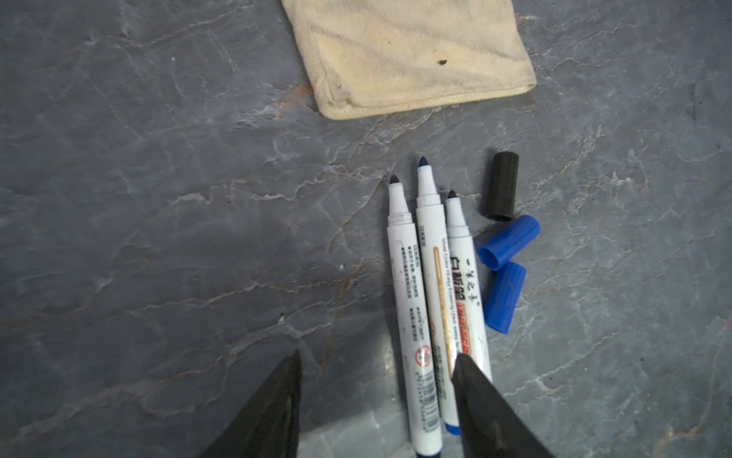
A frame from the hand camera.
Prompt: Should someone who says the black cap seen at (504, 167) appears left of the gripper in the wrist camera view be corrected?
Response: Yes

Prompt: Which of the image's two halves, right or left, should you print if you want the black cap seen at (504, 167) out of the print?
Response: Left

